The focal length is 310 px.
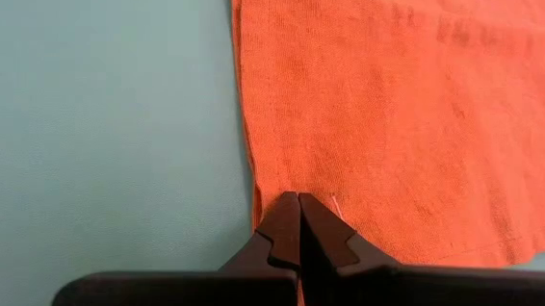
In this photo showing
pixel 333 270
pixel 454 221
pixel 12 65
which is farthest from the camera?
pixel 454 221

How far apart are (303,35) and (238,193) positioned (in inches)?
2.88

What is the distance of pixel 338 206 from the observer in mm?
123

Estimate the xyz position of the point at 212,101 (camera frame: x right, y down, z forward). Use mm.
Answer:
(-23, -20, 120)

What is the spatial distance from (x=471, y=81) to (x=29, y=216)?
196 millimetres

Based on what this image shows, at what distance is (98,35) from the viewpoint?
109mm

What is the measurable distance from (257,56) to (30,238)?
0.100 metres

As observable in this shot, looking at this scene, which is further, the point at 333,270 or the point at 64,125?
the point at 64,125

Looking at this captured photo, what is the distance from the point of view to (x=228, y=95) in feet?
0.402

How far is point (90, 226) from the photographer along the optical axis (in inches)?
3.79

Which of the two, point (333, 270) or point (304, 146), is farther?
point (304, 146)

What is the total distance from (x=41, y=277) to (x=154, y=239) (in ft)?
0.106

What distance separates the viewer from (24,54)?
100 millimetres

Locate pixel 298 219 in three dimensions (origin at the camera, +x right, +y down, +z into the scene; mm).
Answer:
(7, 18, 84)

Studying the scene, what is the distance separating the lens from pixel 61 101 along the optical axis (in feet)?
0.331

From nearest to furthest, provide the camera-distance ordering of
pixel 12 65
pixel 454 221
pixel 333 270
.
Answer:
1. pixel 333 270
2. pixel 12 65
3. pixel 454 221

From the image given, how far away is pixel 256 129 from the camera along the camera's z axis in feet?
0.398

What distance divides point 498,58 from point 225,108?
0.154 meters

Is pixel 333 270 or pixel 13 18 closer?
pixel 333 270

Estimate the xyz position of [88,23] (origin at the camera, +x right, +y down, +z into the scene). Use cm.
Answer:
(-6.6, -4.6, 10.9)

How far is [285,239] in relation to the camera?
2.81 inches

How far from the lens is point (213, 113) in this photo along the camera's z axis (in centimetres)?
11.9

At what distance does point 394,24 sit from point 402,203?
83 mm
